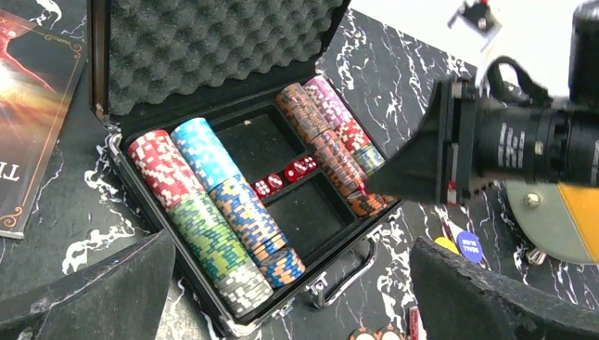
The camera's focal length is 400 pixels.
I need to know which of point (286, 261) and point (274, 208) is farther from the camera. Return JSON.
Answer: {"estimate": "point (274, 208)"}
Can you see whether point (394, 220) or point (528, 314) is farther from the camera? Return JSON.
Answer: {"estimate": "point (394, 220)"}
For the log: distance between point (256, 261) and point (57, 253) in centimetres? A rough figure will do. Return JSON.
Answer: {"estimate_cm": 16}
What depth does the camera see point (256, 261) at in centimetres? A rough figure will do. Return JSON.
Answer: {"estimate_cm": 36}
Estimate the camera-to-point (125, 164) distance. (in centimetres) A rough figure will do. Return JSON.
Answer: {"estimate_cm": 34}
